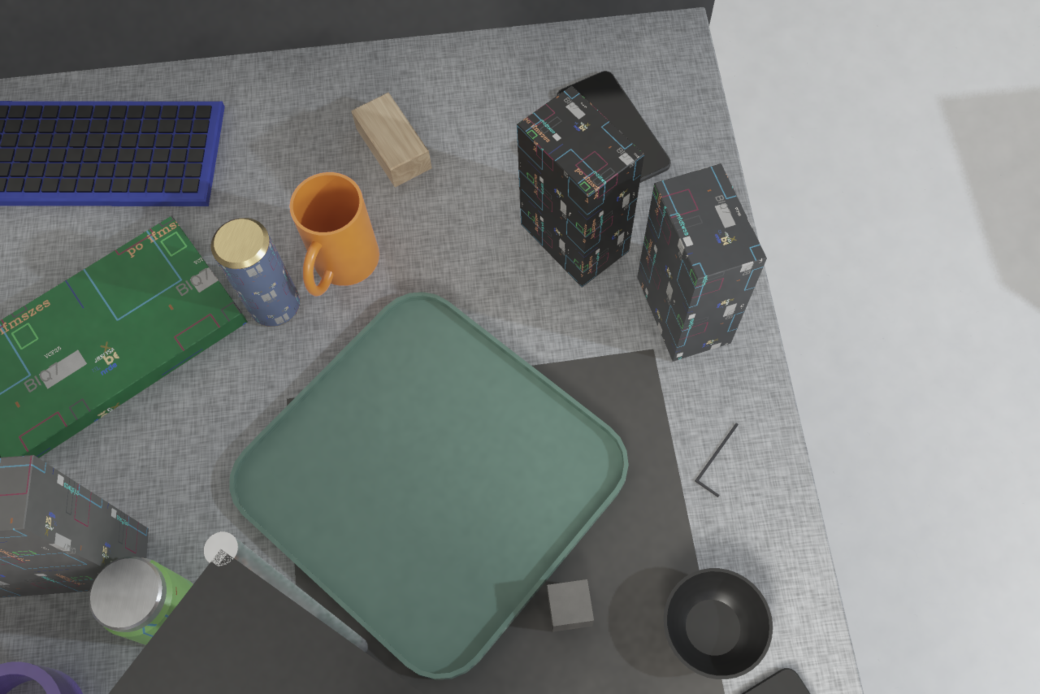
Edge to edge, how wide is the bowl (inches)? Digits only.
3.7
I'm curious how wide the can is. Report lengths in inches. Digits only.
2.0
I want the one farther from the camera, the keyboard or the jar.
keyboard
